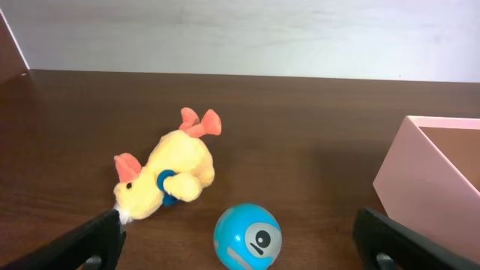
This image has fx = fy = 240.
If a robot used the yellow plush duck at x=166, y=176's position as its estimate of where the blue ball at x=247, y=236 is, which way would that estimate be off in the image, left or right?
left
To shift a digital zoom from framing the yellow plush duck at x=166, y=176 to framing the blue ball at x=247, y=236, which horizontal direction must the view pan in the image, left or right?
right
